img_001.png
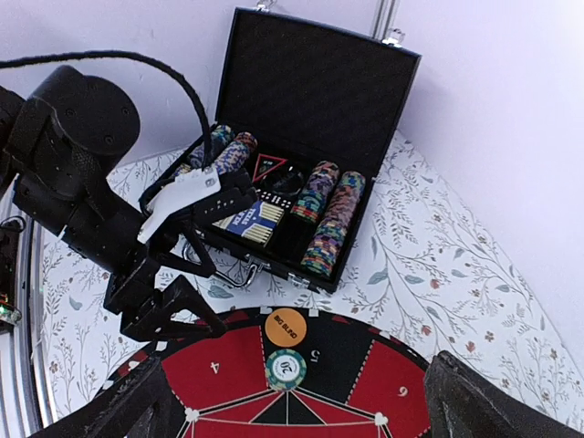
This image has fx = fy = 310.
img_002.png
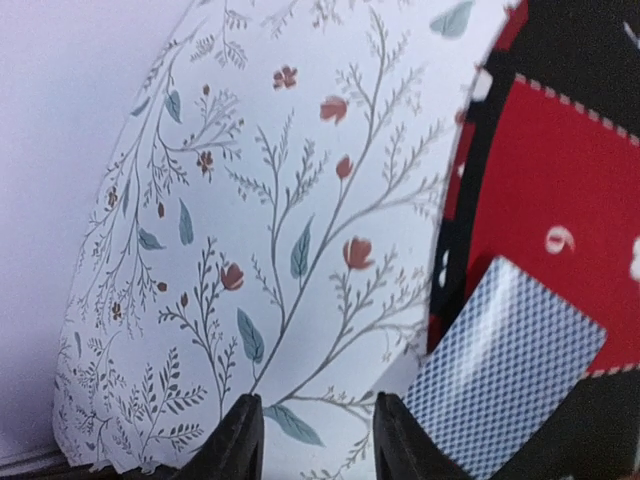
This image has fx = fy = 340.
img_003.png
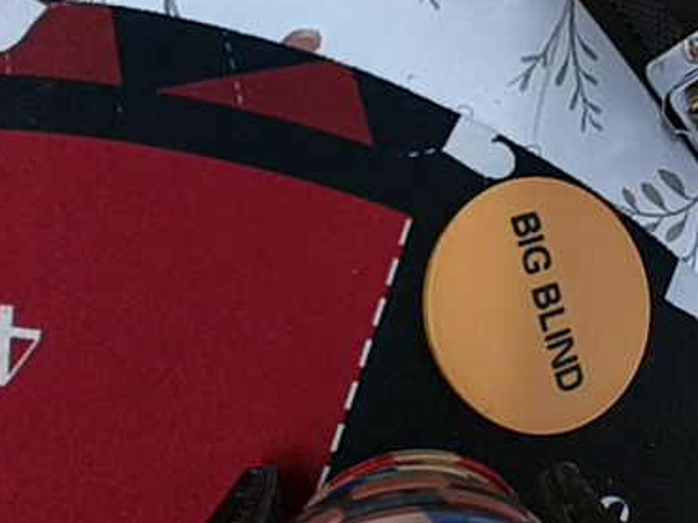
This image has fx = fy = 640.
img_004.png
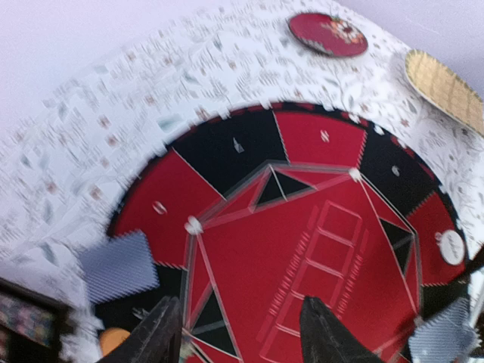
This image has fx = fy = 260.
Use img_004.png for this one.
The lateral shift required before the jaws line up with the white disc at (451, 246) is 28.4 cm to the right.
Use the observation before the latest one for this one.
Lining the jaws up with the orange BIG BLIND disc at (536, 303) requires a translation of 2.4 cm to the right and 1.5 cm up.
